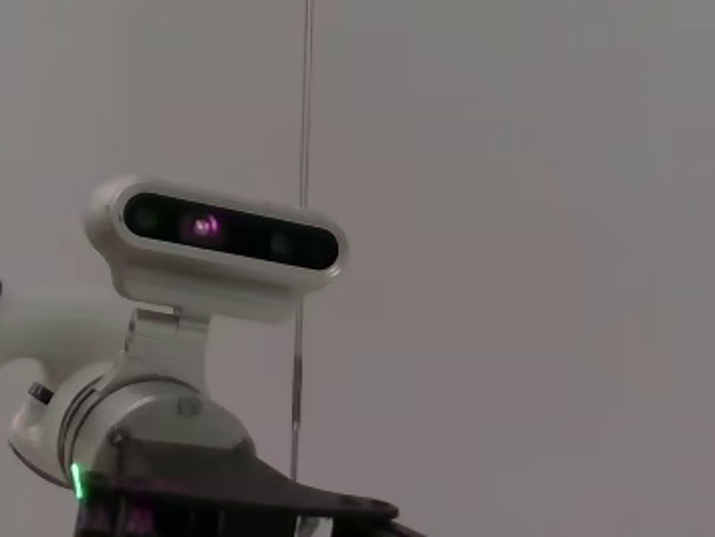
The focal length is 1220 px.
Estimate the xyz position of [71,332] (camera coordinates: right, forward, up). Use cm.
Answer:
(-10.5, 45.7, -2.4)

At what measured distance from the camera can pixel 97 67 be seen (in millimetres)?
754

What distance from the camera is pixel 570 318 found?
0.800 metres

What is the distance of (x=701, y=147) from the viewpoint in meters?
0.799

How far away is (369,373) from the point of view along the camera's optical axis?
790 millimetres

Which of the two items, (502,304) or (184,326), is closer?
(184,326)

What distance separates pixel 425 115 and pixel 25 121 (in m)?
0.245

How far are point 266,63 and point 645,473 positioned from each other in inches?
14.51

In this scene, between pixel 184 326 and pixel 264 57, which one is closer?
pixel 184 326

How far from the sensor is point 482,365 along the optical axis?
2.613 ft

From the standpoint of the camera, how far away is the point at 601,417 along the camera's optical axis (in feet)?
2.647

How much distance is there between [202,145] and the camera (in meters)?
0.765

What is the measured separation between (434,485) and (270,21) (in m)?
0.317

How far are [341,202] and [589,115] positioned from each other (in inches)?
6.78

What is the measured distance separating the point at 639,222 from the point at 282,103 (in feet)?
0.809

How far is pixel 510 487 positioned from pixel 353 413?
4.60 inches

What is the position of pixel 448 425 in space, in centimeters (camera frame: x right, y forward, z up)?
(5.9, 79.8, -10.3)

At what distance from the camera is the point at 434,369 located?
0.794 meters

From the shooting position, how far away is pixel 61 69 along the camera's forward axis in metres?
0.753

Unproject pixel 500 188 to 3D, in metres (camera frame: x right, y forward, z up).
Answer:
(0.093, 0.787, 0.052)
